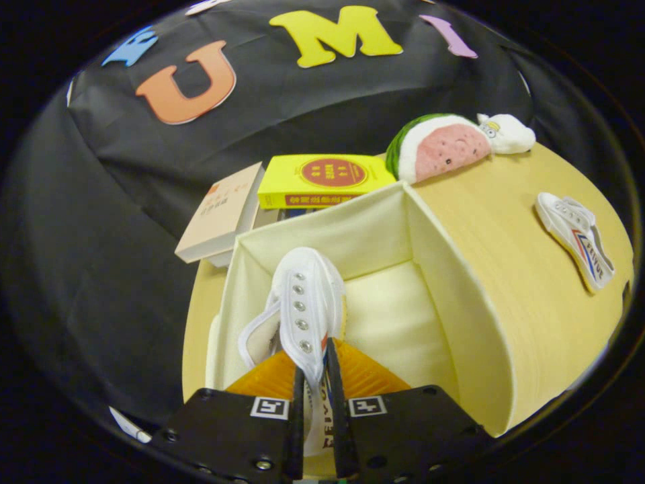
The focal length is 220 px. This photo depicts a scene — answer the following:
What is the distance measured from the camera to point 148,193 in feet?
1.987

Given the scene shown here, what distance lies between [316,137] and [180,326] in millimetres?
932

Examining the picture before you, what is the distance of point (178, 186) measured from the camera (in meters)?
0.628

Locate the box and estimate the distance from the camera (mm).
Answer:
[455,302], 156 mm

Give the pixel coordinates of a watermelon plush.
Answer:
(441, 148)

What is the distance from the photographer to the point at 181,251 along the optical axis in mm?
360

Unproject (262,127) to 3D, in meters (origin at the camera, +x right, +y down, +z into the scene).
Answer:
(-0.182, -0.404, 0.556)

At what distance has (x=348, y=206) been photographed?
18.9 cm

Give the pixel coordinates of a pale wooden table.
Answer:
[508, 269]

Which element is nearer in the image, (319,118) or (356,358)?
(356,358)

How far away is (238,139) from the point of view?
568 mm

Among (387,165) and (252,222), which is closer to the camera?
(252,222)

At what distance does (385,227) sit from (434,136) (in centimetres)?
31.2

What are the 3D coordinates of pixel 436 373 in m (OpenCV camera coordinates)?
(0.130, 0.169, 0.173)

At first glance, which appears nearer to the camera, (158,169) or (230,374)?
(230,374)

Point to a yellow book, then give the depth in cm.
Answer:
[324, 178], 40.1 cm

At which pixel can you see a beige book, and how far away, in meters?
(220,214), 0.390 meters

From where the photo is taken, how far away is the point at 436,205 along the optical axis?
37.6 centimetres

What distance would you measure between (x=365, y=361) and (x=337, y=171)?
15.64 inches

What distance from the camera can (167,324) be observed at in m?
0.608

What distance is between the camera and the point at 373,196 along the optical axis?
184 millimetres

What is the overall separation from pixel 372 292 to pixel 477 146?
0.459 meters

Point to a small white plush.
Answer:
(505,133)
